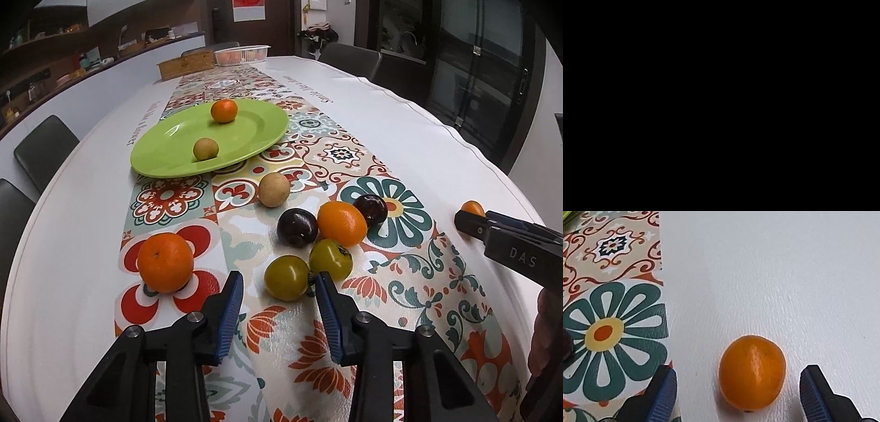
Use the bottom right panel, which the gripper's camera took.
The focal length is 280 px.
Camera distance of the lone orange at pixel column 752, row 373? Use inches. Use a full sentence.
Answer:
In this image, the depth of the lone orange at pixel column 752, row 373 is roughly 4.6 in.
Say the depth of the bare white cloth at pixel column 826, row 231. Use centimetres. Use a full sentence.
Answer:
Relative to the camera, the bare white cloth at pixel column 826, row 231 sits at a depth of 21.4 cm.
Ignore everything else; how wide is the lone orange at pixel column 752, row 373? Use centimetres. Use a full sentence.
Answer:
The estimated width of the lone orange at pixel column 752, row 373 is 3.0 cm.
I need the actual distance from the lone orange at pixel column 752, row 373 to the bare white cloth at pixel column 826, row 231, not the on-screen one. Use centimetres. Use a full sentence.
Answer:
The vector from the lone orange at pixel column 752, row 373 to the bare white cloth at pixel column 826, row 231 has a length of 14.3 cm.
